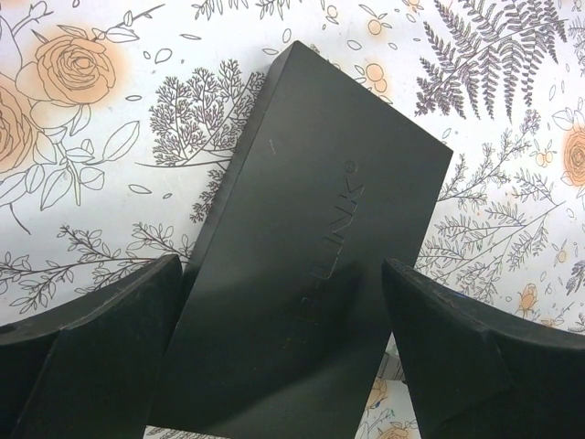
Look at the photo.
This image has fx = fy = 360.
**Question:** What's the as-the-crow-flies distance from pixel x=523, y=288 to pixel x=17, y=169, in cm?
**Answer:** approximately 30.0cm

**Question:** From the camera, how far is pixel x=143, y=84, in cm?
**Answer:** approximately 14.7cm

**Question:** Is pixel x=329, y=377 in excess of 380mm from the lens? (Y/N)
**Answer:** N

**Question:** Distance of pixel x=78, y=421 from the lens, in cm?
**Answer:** approximately 7.6cm

